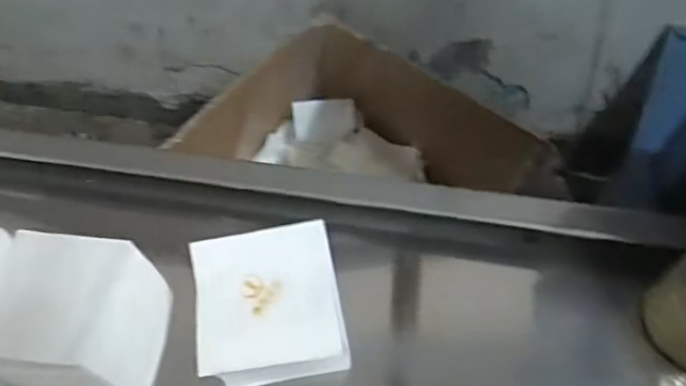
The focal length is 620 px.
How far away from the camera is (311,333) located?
50.0 cm

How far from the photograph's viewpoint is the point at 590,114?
1571 millimetres

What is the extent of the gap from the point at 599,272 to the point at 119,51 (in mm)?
1400

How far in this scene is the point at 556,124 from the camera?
1516 millimetres

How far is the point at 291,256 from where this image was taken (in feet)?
1.718

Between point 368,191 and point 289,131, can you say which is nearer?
point 368,191

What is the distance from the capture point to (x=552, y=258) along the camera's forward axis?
2.122 ft

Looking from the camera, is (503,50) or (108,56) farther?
(108,56)

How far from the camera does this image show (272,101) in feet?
3.445

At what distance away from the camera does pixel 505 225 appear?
66.1 centimetres

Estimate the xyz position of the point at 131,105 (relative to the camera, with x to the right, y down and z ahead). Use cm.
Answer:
(-62.0, -25.6, 174.3)

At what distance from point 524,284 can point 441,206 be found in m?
0.117

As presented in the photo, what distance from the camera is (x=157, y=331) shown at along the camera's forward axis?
1.875 feet

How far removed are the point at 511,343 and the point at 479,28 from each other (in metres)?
0.932

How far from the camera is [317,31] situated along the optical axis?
1.011m

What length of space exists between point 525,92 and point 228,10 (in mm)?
742

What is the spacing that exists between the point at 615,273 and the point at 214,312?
382 mm

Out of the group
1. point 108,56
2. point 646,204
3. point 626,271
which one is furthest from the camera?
point 108,56

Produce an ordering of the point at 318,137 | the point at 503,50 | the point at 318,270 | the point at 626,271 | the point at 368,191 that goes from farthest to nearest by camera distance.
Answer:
the point at 503,50 → the point at 318,137 → the point at 368,191 → the point at 626,271 → the point at 318,270

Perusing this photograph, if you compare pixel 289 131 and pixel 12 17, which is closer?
pixel 289 131

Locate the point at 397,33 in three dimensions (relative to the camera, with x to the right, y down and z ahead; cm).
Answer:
(13.5, -40.2, 154.2)

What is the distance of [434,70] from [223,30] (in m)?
0.532

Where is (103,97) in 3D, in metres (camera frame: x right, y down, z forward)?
(-0.698, -0.277, 1.723)
